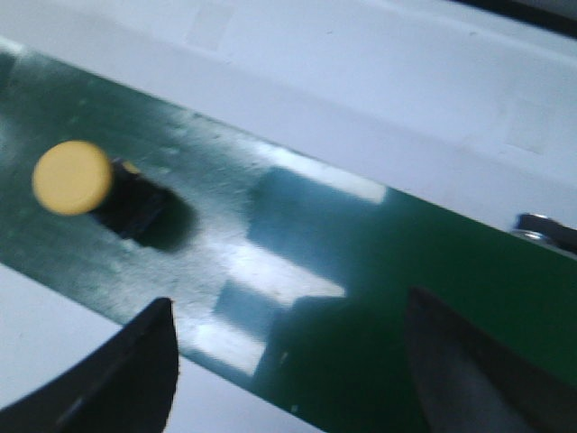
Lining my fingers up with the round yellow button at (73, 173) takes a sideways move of 10.9cm to the left.
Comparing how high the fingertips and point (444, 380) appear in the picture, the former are higher.
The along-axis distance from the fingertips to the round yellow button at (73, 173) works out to 11.4cm.
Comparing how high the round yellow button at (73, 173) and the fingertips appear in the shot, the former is higher.
